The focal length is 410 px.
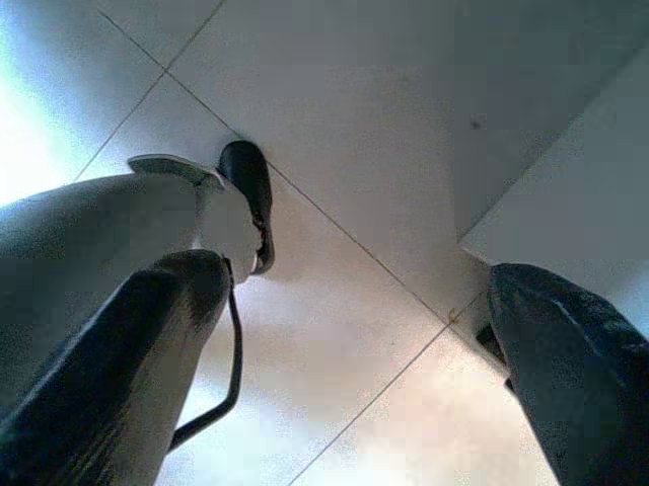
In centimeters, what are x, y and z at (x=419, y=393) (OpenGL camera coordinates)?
(15.5, -25.5, -67.4)

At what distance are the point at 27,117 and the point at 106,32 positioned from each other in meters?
0.161

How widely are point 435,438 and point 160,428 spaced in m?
0.717

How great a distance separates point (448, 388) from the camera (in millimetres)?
672

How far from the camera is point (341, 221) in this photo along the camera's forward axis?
62.3 centimetres

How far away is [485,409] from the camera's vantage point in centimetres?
67.0

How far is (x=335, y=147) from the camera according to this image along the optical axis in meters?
0.590

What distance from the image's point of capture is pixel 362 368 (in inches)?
26.13

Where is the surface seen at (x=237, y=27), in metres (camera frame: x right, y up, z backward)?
(-0.115, 0.278, -0.541)

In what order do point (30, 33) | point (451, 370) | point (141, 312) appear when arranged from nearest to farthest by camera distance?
point (141, 312)
point (30, 33)
point (451, 370)

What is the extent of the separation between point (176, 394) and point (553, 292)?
0.240 ft

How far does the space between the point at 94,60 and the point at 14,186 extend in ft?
0.700

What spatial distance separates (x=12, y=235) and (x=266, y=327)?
52.1cm

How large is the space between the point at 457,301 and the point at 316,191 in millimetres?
291

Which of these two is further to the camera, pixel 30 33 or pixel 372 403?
pixel 372 403

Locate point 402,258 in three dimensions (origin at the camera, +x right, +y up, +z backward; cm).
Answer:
(12.1, -3.2, -64.3)

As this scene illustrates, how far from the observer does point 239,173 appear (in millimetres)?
537

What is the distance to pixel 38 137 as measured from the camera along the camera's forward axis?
0.568m

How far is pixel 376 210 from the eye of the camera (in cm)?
61.9

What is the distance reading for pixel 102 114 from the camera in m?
0.567

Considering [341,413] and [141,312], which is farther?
[341,413]

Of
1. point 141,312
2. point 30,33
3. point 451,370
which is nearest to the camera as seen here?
point 141,312

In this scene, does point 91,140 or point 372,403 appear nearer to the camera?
point 91,140
